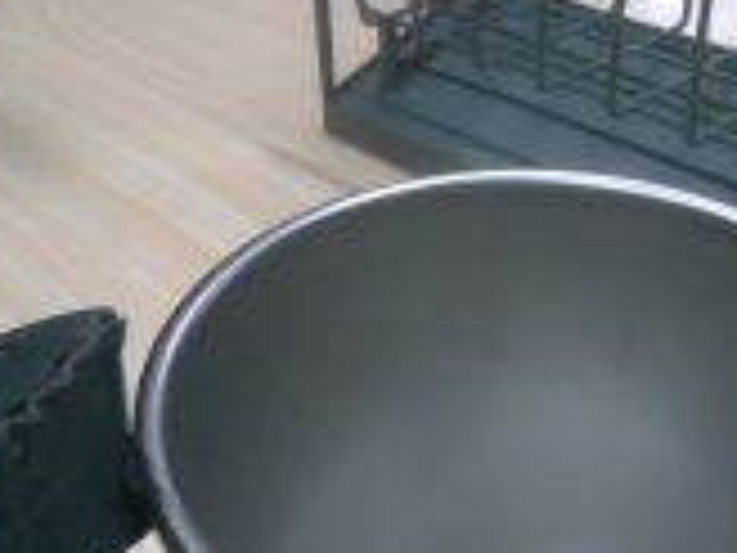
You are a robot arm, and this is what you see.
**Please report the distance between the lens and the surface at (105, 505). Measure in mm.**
Around 86 millimeters

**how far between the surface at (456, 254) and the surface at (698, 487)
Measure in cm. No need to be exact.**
Around 5 centimeters

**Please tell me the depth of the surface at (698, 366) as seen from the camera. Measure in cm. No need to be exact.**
Around 14 centimeters

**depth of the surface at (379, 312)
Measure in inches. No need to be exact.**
Around 6 inches

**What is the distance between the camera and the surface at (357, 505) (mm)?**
Around 151 millimeters

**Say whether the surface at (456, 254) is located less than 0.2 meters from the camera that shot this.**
Yep

